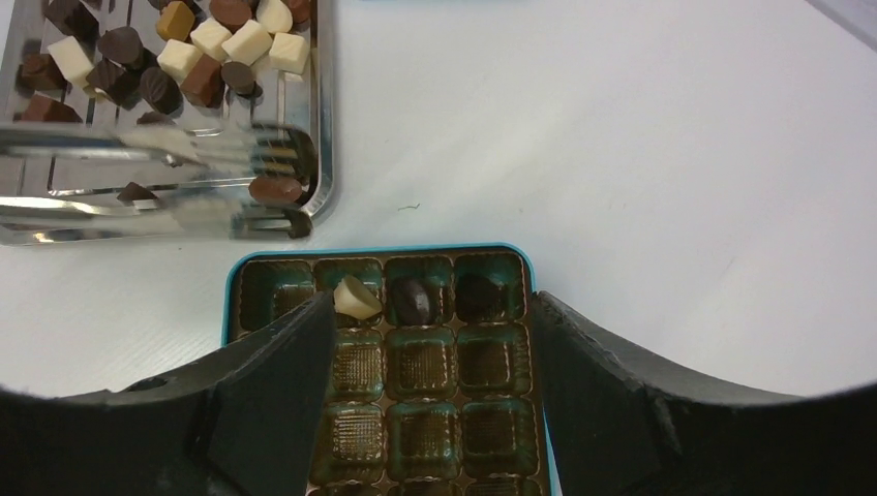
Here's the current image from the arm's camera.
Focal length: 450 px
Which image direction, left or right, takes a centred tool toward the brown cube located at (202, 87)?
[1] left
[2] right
1
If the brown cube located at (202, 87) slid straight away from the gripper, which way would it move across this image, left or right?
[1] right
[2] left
2
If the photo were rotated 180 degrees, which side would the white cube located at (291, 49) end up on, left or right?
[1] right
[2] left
1
